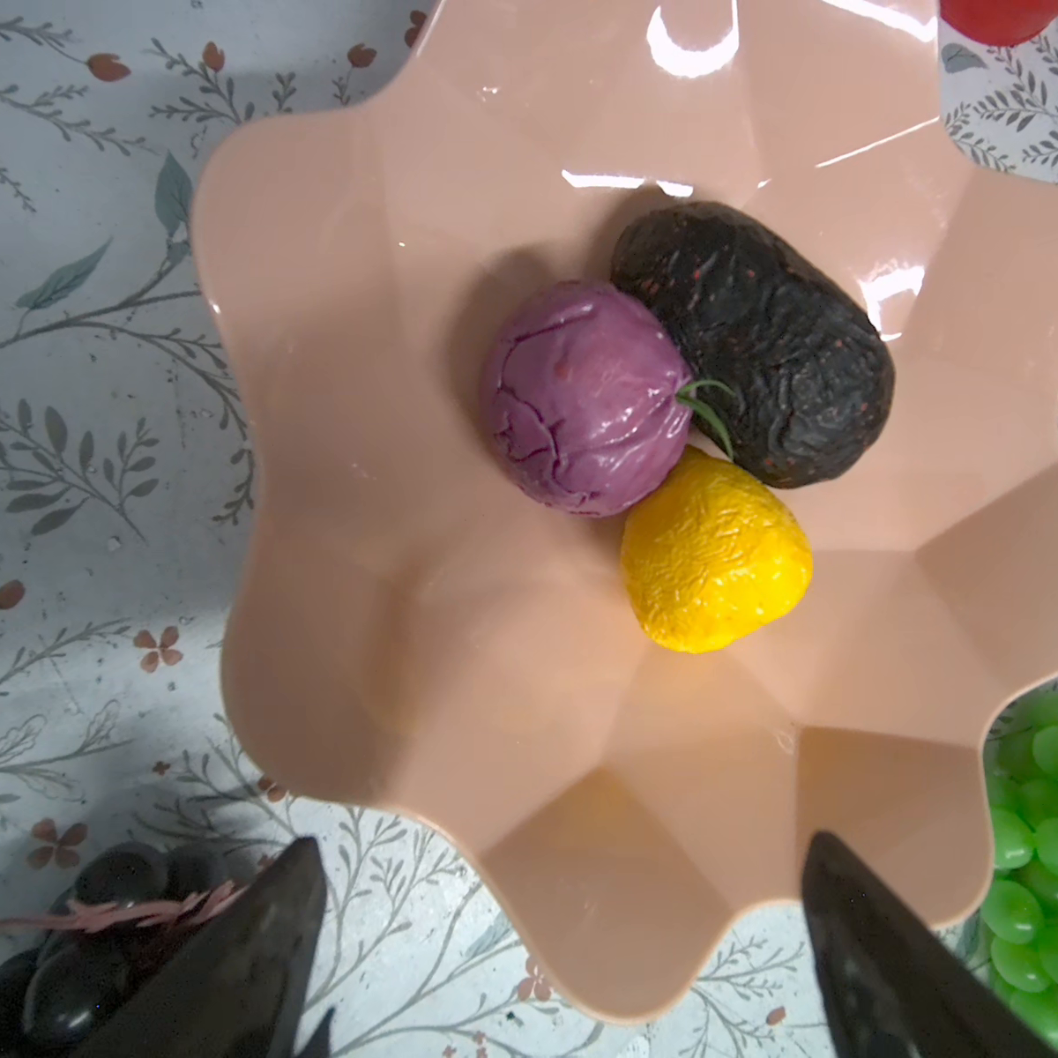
Which direction, right or left, gets the dark bumpy avocado at (768,328) over to the purple fruit at (586,372)? left
The yellow lemon at (715,553) needs to end up where the purple fruit at (586,372) is; how far left/right, up/down and forward/back should it go by the camera's axes? left 3.4 cm, up 4.0 cm and back 1.3 cm
Hey, quick question: would the purple fruit at (586,372) be narrow enough for the gripper if the fingers open to 3.2 cm? Reply YES or NO. NO
Tell me if the dark bumpy avocado at (768,328) is up or down from the yellow lemon at (715,553) in this photo. up
